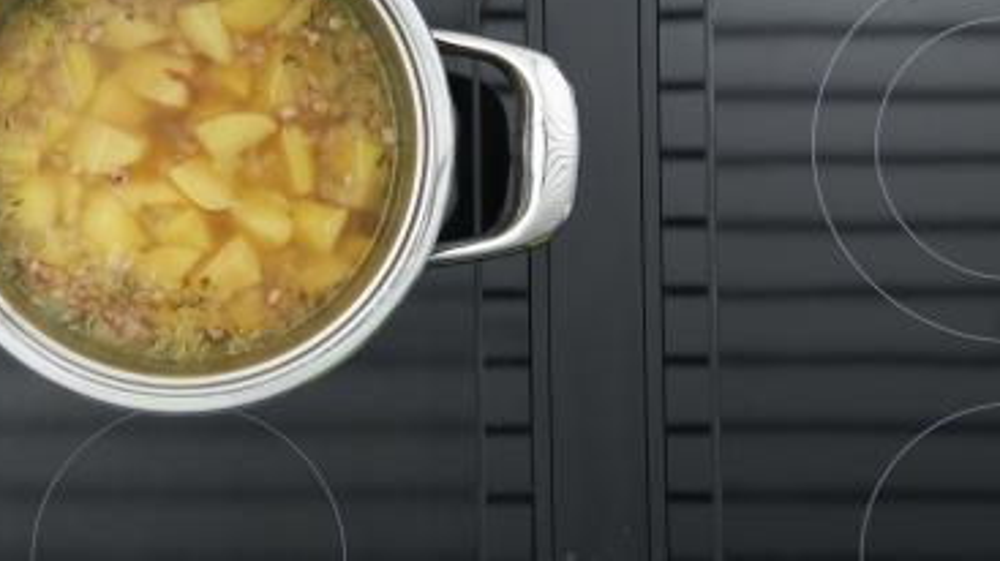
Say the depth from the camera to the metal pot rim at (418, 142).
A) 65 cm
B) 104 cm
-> B) 104 cm
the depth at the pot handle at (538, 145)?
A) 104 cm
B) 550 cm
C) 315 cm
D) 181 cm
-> A) 104 cm
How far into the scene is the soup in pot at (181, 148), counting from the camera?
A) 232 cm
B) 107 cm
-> B) 107 cm
